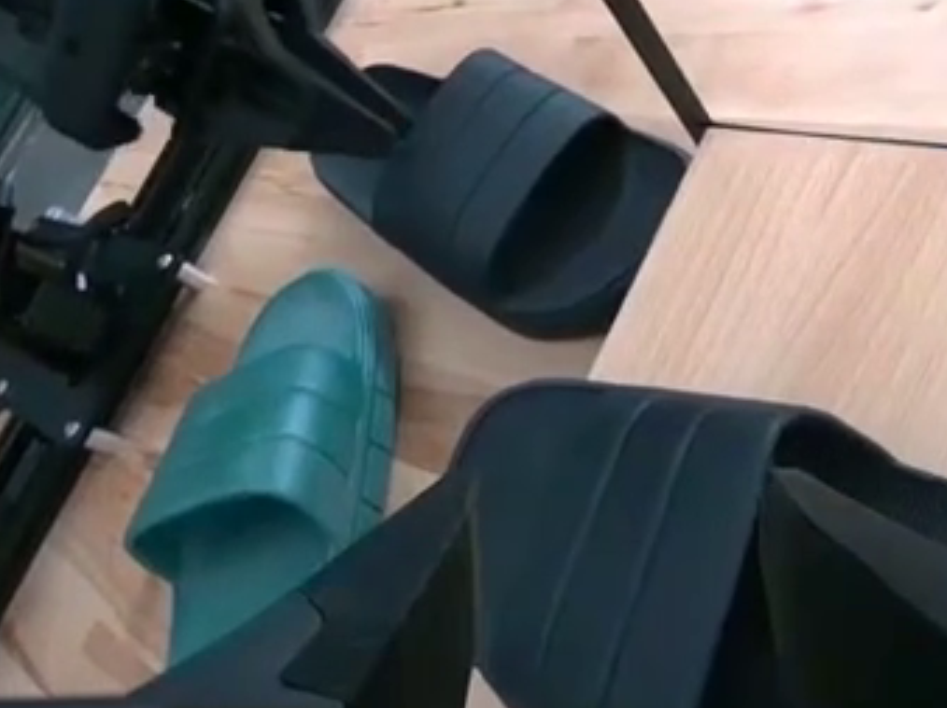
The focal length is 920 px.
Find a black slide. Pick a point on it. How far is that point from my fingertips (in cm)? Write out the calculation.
Where the fingertips would meet: pixel (635, 508), depth ≈ 10.9 cm
Black slide: pixel (519, 188), depth ≈ 35.0 cm
Ahead = object depth − fingertip depth = 35.0 − 10.9 = 24.1 cm
Right of the fingertips ≈ -2.1 cm
Down from the fingertips ≈ -8.2 cm
Total distance = √(ahead² + right² + down²) = √(24.1² + (-2.1)² + (-8.2)²) = 25.5 cm
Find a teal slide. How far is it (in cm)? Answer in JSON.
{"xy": [264, 496], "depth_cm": 34.2}
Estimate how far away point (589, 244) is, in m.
0.359
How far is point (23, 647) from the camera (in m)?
0.485
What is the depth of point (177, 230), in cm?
55.1
